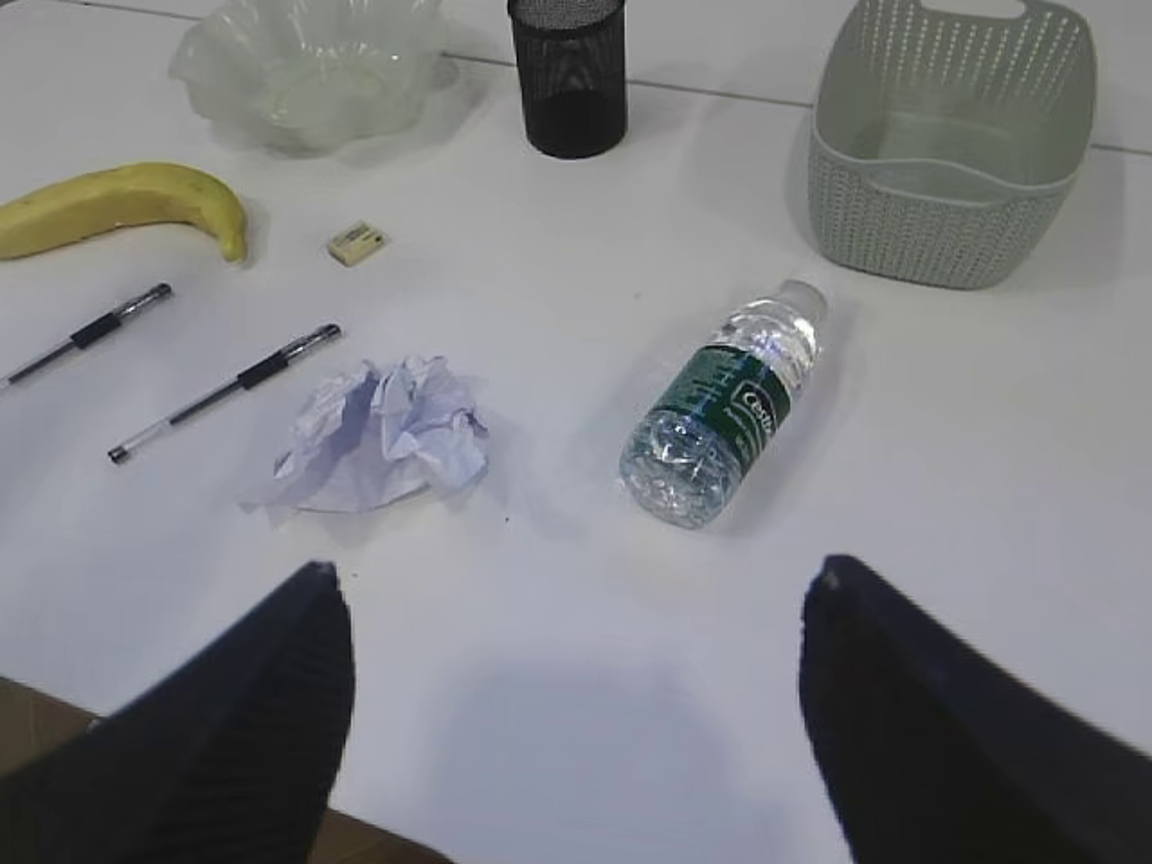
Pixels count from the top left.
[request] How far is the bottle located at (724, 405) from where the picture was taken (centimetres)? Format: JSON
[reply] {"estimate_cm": 44.0}
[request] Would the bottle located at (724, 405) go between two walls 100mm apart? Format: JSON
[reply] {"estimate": true}
